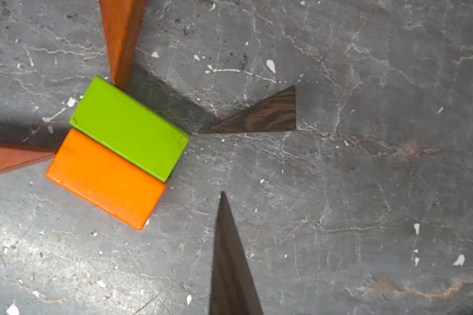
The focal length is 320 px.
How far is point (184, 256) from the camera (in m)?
0.217
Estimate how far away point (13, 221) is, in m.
0.199
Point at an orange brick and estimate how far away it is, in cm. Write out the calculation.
Pixel: (105, 177)
Edge pixels: (57, 151), (154, 208)
Size in the image = sqrt((154 - 57)^2 + (208 - 151)^2) = 113 px
True size ≈ 5.9 cm
Depth = focal length * true size / size in the image = 320 * 5.9 / 113 = 16.7 cm
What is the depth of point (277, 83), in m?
0.218
